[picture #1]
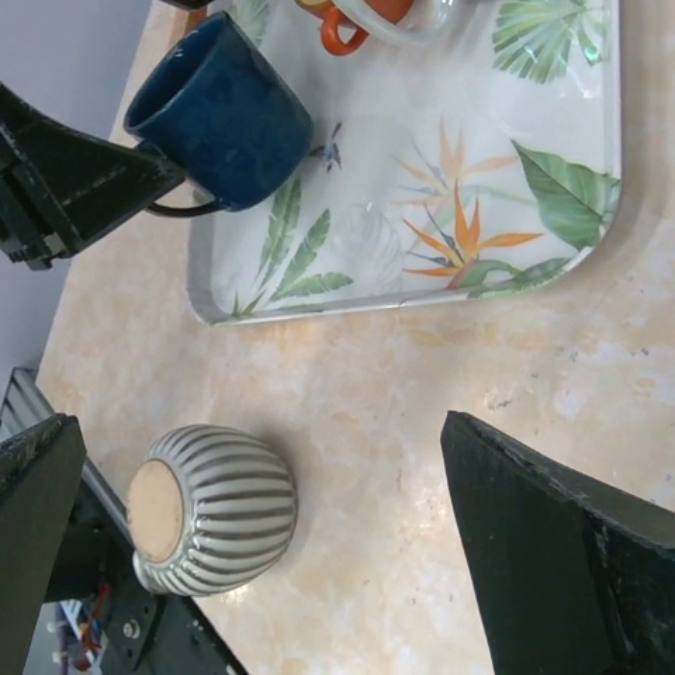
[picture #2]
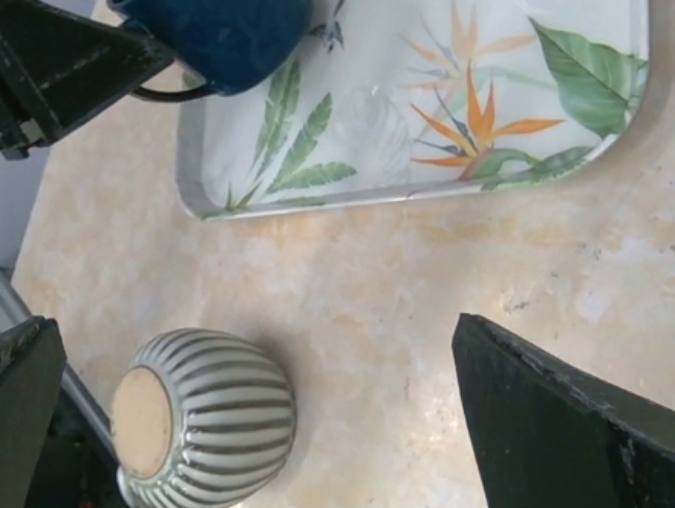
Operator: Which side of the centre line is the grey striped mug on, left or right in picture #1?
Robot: Left.
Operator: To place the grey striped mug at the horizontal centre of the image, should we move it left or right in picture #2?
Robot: Right.
